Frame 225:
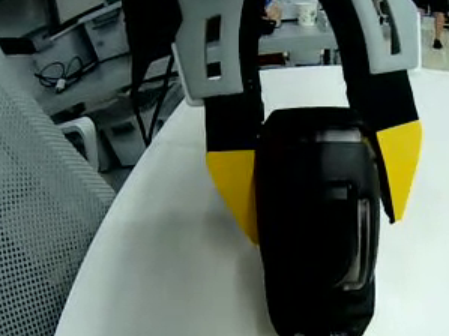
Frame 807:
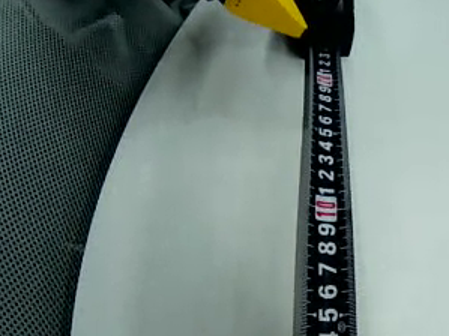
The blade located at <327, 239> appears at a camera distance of thirteen centimetres.
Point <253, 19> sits seventeen centimetres from the camera.
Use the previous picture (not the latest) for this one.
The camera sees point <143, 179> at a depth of twenty-seven centimetres.
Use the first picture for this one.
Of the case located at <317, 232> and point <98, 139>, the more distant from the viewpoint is point <98, 139>.
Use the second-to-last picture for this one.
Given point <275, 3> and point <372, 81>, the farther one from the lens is point <275, 3>.
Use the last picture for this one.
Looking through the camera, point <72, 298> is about twenty centimetres away.
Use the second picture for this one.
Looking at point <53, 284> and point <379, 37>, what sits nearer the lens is point <53, 284>.
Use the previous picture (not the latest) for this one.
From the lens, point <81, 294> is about eighteen centimetres away.
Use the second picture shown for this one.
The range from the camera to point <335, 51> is twenty-one centimetres.
